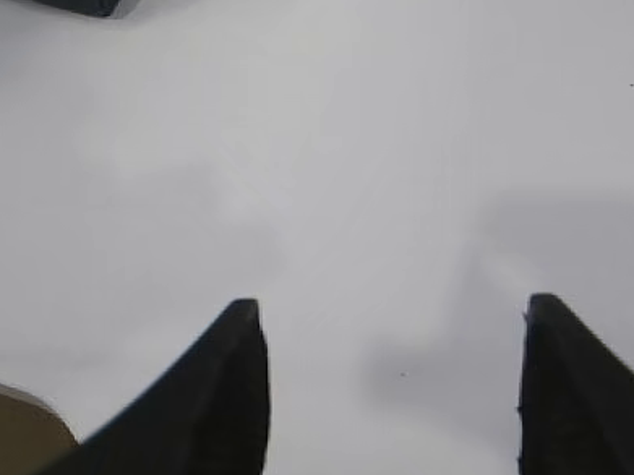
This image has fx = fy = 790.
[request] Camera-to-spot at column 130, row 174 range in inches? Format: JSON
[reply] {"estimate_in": 16.6}
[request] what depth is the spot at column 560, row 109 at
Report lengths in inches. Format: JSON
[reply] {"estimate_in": 17.5}
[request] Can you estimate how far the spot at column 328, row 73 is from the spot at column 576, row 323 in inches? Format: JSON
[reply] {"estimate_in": 14.6}
